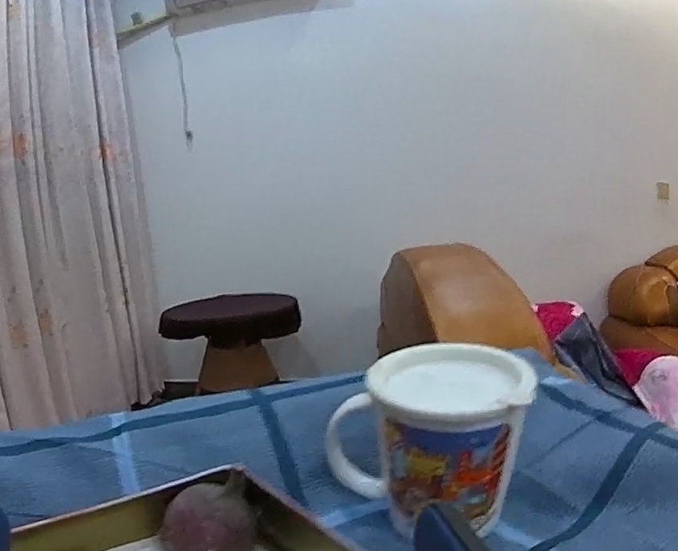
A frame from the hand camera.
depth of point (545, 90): 229 cm
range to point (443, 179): 240 cm
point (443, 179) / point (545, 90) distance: 79 cm
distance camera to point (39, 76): 167 cm
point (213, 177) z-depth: 247 cm
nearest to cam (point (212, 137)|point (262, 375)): Point (262, 375)
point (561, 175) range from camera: 234 cm
